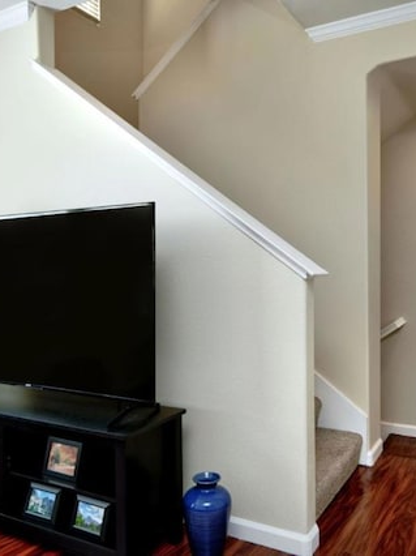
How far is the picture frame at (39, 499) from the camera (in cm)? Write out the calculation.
Opposite edges: (45, 485), (37, 517)
True size ≈ 14.3 cm
Size in pixels = √((45 - 37)² + (517 - 485)²) = 33 px
Focal length ≈ 510 px
Distance = focal length · true size / size in pixels = 510 · 14.3 / 33 = 221.0 cm
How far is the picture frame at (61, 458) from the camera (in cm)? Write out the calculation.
Opposite edges: (65, 439), (58, 476)
True size ≈ 15.7 cm
Size in pixels = √((65 - 58)² + (476 - 439)²) = 38 px
Distance = focal length · true size / size in pixels = 510 · 15.7 / 38 = 210.7 cm
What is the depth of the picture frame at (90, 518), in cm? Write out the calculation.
Opposite edges: (92, 498), (85, 532)
True size ≈ 14.3 cm
Size in pixels = √((92 - 85)² + (532 - 498)²) = 35 px
Distance = focal length · true size / size in pixels = 510 · 14.3 / 35 = 208.4 cm
